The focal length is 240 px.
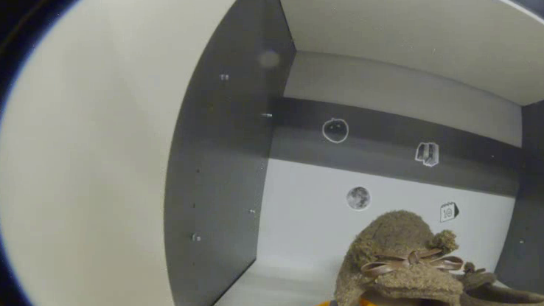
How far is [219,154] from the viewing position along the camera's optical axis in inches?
9.46

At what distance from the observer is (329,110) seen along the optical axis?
40.4 centimetres

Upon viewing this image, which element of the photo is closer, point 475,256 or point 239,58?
point 239,58

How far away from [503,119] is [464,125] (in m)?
0.115

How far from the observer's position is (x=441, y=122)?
349 millimetres

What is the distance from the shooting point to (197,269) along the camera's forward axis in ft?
0.692

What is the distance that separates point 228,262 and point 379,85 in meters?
0.414

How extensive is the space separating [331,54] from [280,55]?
0.402ft

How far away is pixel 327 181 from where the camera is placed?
39.9 cm

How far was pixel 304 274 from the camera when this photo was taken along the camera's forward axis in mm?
365

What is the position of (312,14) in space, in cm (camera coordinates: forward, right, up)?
(29.4, 4.1, 23.7)

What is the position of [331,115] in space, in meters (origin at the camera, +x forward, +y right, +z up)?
(0.403, 0.102, 0.077)

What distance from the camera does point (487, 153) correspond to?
1.034ft

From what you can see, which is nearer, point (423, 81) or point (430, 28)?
point (430, 28)

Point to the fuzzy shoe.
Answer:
(399, 267)

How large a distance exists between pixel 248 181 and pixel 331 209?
0.166 metres

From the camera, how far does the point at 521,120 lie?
290 millimetres
